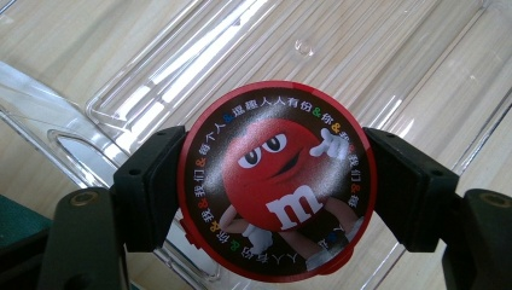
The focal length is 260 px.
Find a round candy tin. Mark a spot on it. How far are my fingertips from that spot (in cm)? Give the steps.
Where the fingertips would meet: at (279, 149), depth ≈ 11.2 cm
Round candy tin: at (278, 178), depth ≈ 8.0 cm
Forward = object depth − fingertip depth = 8.0 − 11.2 = -3.2 cm
Right of the fingertips ≈ -0.3 cm
Down from the fingertips ≈ 0.8 cm
Distance = √(forward² + right² + down²) = √((-3.2)² + (-0.3)² + 0.8²) = 3.3 cm
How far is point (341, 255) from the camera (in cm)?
7.8
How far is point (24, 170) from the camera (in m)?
0.158
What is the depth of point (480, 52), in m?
0.188
